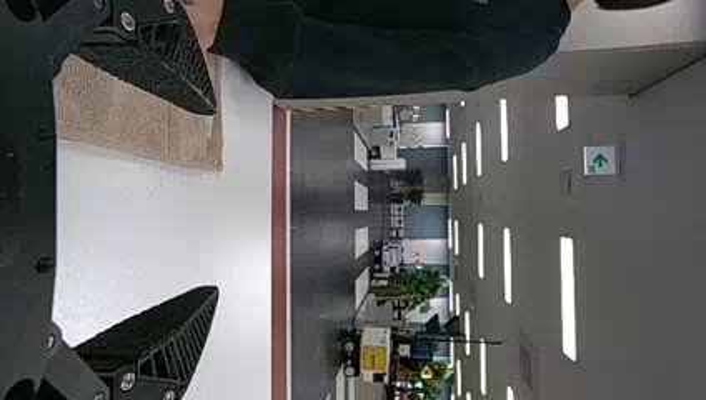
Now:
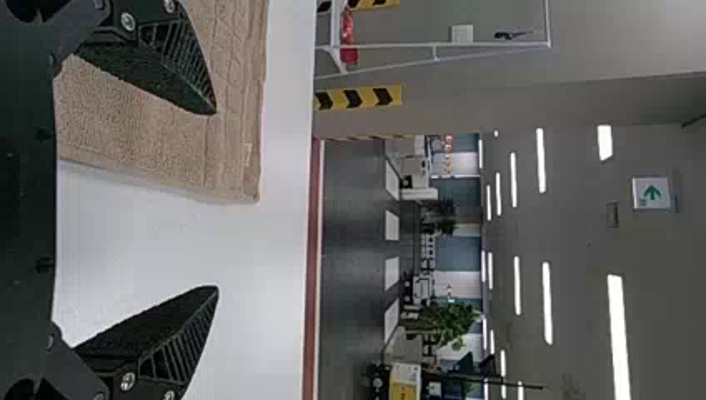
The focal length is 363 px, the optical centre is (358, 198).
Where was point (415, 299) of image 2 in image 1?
[384, 267]
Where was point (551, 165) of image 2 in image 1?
[514, 135]
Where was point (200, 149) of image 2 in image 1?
[163, 121]
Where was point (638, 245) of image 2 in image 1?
[588, 210]
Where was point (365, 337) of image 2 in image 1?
[337, 304]
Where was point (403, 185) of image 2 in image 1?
[372, 156]
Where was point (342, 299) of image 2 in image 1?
[312, 268]
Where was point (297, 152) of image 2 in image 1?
[259, 123]
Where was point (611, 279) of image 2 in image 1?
[563, 241]
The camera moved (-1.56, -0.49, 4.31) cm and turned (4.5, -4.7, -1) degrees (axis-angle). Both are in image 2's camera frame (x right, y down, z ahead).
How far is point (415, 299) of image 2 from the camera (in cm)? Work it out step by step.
Same point in image 1: (384, 267)
Lens distortion: small
With the camera's turn undone = (384, 267) rotated by (-4.5, 4.7, 1) degrees = (413, 299)
Shift in x = 413 - 415 = -2 px, too small to triangulate
Depth ≈ 945.9 cm
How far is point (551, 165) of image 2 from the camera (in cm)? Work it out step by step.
Same point in image 1: (514, 135)
Lens distortion: small
With the camera's turn undone = (514, 135) rotated by (-4.5, 4.7, 1) degrees = (550, 165)
Shift in x = 550 - 551 = -1 px, too small to triangulate
Depth ≈ 567.7 cm
